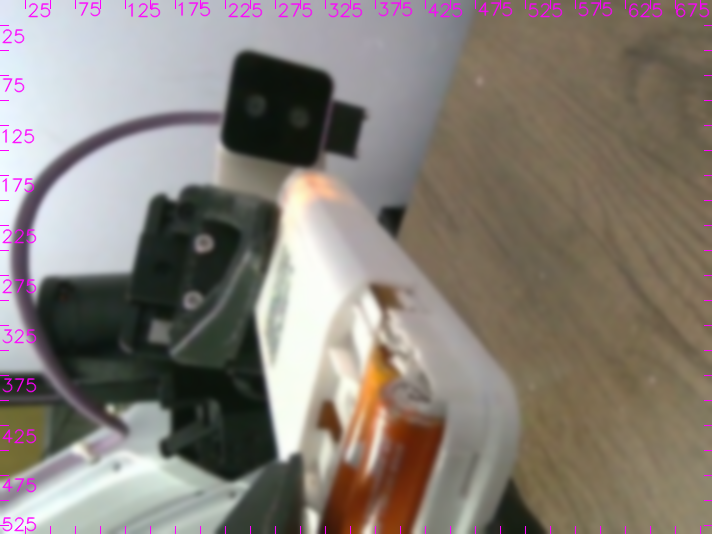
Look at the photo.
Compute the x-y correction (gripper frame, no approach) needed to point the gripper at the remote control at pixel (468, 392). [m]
0.007 meters right, 0.030 meters up

